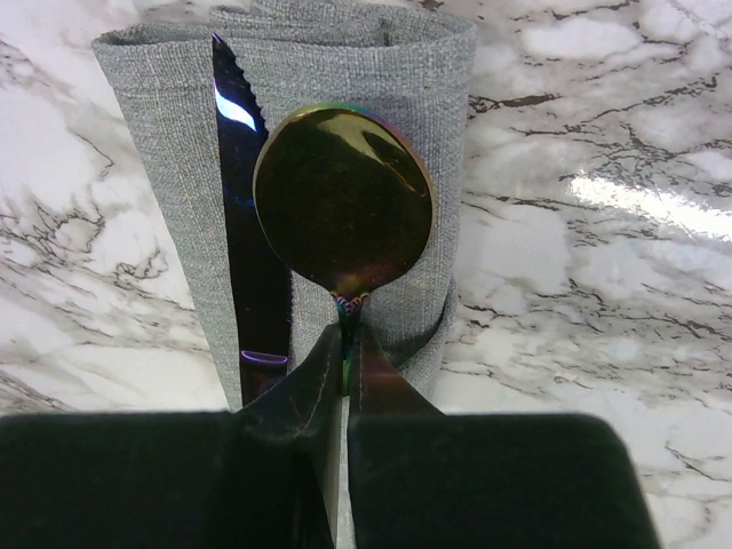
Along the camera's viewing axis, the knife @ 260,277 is 0.149 m out.
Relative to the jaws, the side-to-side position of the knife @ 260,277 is 0.030 m left.
